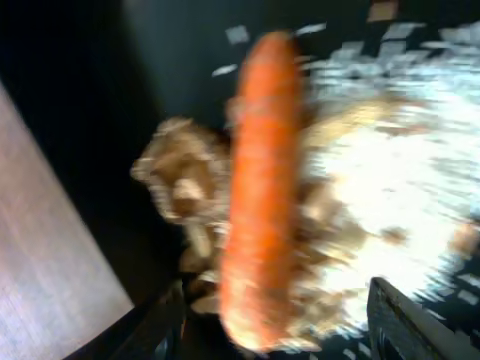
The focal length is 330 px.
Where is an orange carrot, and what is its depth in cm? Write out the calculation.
Pixel: (263, 180)
Endpoints: (231, 188), (296, 194)
Apparent size = sqrt((296 - 231)**2 + (194 - 188)**2) = 65 px
Actual size ~ 2.5 cm
Depth = focal length * actual size / apparent size = 330 * 2.5 / 65 = 12.7 cm
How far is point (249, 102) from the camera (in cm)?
12.1
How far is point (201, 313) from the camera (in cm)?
16.8
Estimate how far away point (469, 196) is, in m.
0.145
